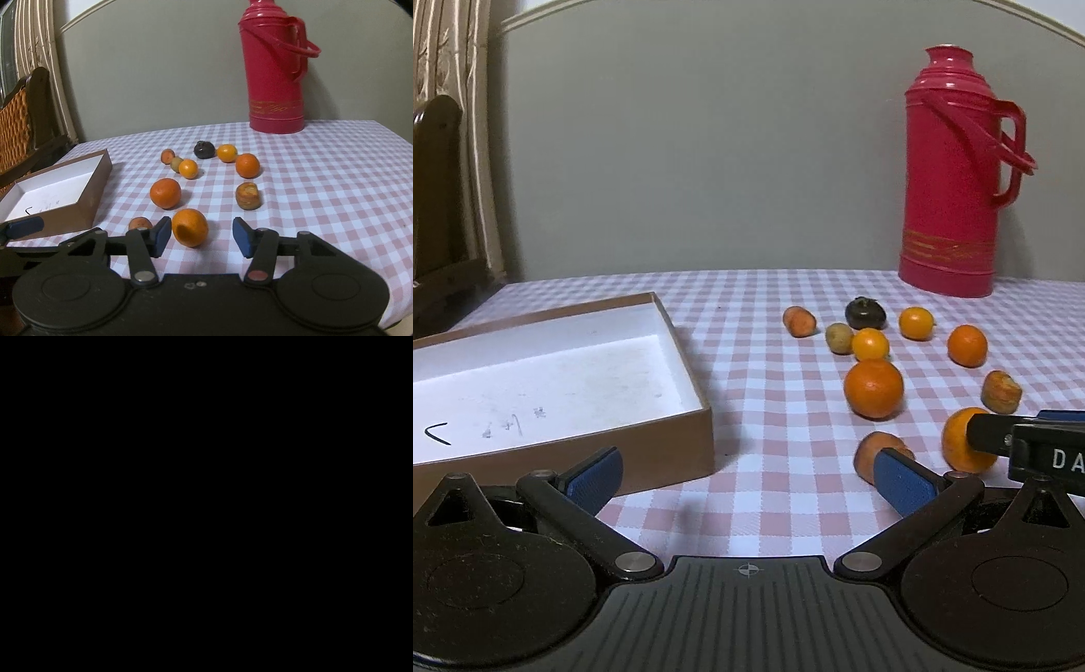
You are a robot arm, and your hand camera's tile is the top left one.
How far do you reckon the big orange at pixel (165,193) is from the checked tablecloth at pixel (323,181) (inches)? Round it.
9
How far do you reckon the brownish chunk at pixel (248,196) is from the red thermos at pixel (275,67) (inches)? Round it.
12
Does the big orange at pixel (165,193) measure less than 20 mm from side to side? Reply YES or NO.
NO
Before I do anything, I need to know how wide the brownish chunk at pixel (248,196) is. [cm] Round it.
3
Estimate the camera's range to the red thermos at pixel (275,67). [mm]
357
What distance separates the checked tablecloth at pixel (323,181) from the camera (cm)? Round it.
25
